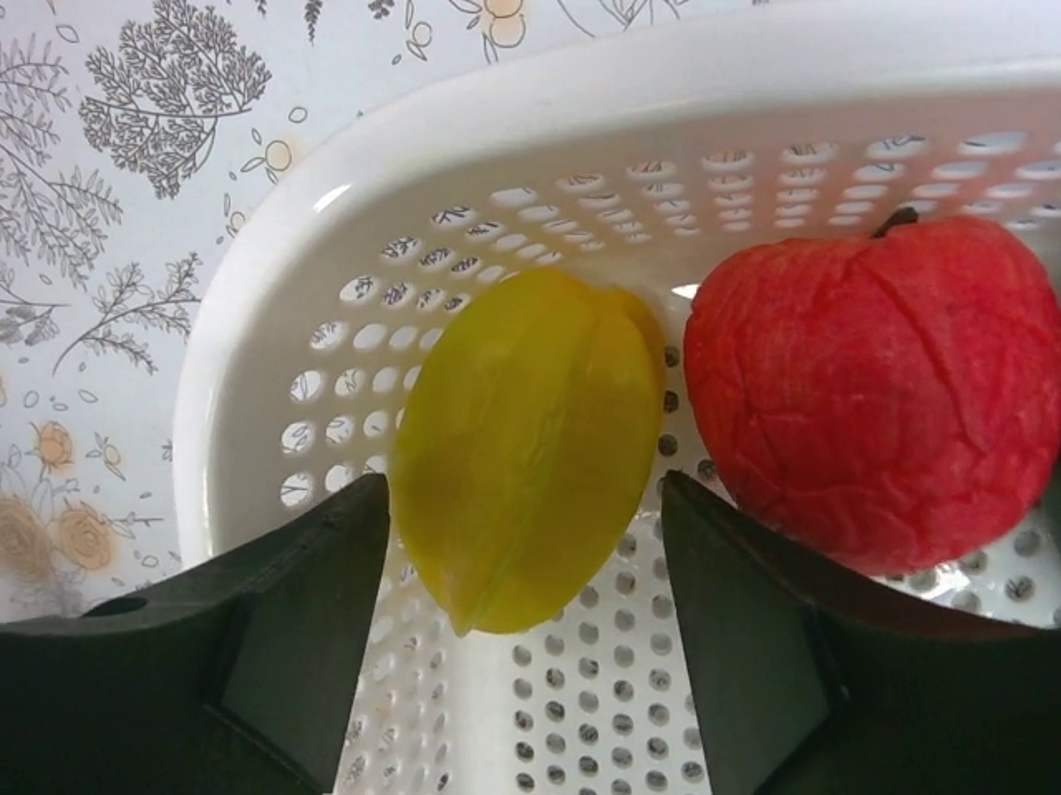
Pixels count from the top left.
**Teleop here, how wide is the yellow star fruit located at (x=523, y=431) so I can set the jaws? (Unit: cm) A rough figure will do.**
Looks like 6 cm.

**Which one is more in the foreground, the yellow star fruit located at (x=523, y=431) or the red fruit located at (x=871, y=390)?**
The red fruit sits closer.

**real length of the yellow star fruit located at (x=523, y=431)? (Unit: cm) A rough figure will do.**
Estimated 9 cm.

**What's the depth of the white basket in this frame? (Unit: cm) A rough figure will do.**
I'd say 9 cm.

